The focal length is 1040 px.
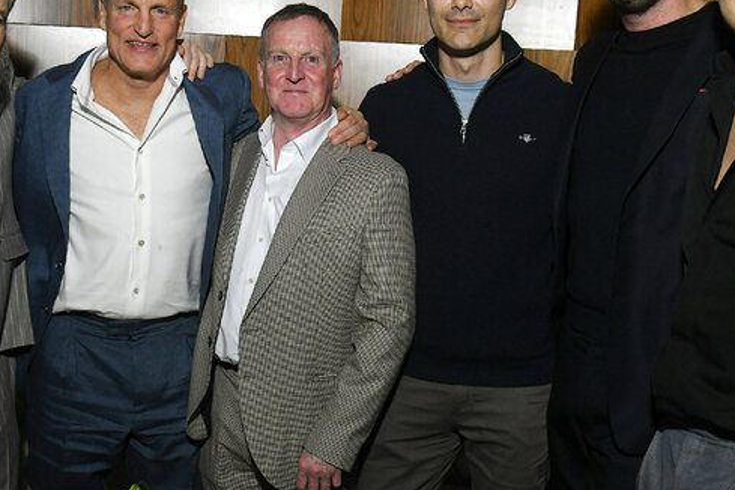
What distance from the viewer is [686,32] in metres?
2.27

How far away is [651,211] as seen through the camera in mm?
2045

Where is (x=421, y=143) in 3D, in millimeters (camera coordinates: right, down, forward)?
(131, -248, 2563)

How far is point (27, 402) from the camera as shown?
8.53 ft

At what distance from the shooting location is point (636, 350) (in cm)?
204

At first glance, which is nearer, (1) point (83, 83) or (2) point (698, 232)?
(2) point (698, 232)

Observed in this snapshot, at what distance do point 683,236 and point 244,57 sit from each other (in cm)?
217

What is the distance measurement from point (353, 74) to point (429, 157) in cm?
127

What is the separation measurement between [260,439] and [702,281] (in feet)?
3.48

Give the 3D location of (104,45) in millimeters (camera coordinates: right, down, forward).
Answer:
(-683, -517, 2683)

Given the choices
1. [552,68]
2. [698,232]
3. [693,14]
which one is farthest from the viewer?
[552,68]

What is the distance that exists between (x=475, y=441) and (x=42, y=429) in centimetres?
107

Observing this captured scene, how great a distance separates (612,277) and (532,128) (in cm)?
50

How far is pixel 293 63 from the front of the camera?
2417 millimetres

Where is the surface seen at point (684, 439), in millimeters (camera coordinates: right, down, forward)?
(554, 341, 1842)

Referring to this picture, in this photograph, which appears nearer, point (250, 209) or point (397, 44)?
point (250, 209)

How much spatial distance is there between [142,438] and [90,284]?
0.41m

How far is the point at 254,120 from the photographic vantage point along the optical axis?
274 cm

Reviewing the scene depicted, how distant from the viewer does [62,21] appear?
3709 millimetres

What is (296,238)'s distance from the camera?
2328 millimetres

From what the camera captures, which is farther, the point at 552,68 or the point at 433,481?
the point at 552,68

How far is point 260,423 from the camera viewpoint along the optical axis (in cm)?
236

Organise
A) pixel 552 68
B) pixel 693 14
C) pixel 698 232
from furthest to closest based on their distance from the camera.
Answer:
pixel 552 68 > pixel 693 14 > pixel 698 232
